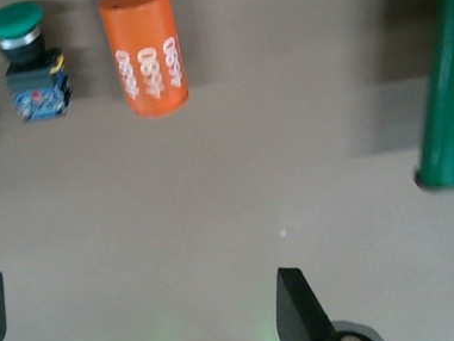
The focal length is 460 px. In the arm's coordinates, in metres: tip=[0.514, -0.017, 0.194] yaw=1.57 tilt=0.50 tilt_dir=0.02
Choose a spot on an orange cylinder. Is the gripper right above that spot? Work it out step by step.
Orange cylinder: pixel (138, 19)
Spot straight below the gripper: (151, 65)
Offset right in the image ≈ -0.007 m
Offset up in the image ≈ 0.030 m
Image right, in the arm's axes = (cos(yaw), sin(yaw)) = (cos(1.57), sin(1.57)) = (0.001, 1.000)
Image up, in the arm's axes = (-sin(yaw), cos(yaw)) = (-1.000, 0.001)
Move = offset right × image right + offset up × image up = -0.007 × (0.001, 1.000) + 0.030 × (-1.000, 0.001) = (-0.030, -0.007) m
Goal = tip + move = (0.514, -0.017) + (-0.030, -0.007) = (0.484, -0.024) m
Length of the move = √((-0.030)² + (-0.007)²) = 0.031 m
Lined up (within 0.02 m)? 0.031 ≥ 0.02, so no
